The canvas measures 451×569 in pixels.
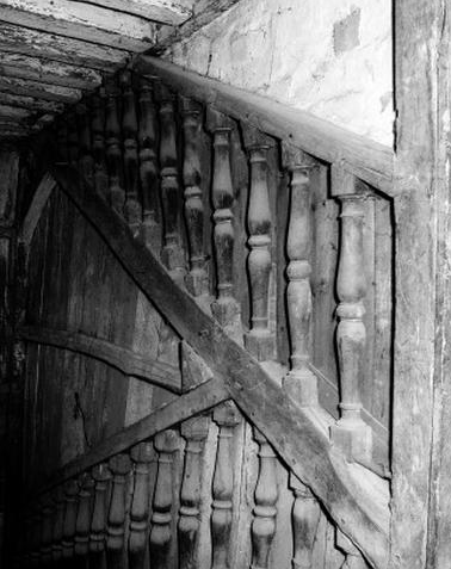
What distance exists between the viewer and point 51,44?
2488 mm

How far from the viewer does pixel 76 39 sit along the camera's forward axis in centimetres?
245

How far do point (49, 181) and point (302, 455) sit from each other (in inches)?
118

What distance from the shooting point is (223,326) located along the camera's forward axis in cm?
209

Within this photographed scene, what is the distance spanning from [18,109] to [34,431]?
2.41 metres

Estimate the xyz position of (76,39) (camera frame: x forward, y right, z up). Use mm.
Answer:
(2448, -678, 1115)

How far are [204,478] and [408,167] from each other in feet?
5.18

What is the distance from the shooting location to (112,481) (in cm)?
299

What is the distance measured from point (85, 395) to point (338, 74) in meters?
2.55

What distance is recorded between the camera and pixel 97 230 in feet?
10.3

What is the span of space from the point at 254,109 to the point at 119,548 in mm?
2334

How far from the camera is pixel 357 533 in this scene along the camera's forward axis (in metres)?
1.54

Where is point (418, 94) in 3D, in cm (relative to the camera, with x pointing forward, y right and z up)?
(138, 49, 48)

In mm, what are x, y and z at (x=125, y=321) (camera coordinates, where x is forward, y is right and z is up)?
(3020, -562, -209)

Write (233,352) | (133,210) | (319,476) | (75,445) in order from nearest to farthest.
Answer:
(319,476), (233,352), (133,210), (75,445)

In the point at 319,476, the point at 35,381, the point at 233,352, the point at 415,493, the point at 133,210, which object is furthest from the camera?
the point at 35,381

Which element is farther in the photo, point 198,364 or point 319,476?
point 198,364

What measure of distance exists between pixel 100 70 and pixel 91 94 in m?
0.28

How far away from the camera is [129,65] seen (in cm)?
264

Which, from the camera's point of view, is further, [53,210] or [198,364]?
[53,210]

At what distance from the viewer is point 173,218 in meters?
2.43

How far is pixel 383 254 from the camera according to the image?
1.57 meters

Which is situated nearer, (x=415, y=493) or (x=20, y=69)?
(x=415, y=493)
